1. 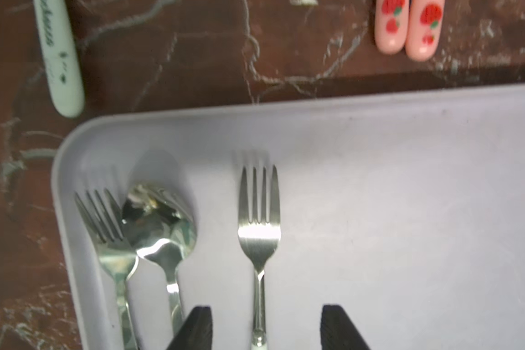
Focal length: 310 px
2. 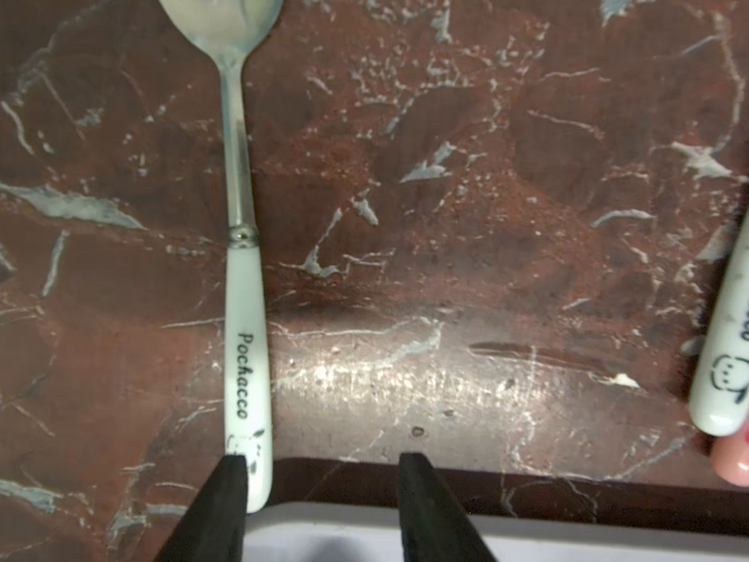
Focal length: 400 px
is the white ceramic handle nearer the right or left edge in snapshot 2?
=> right
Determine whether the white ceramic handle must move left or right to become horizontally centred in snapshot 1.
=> right
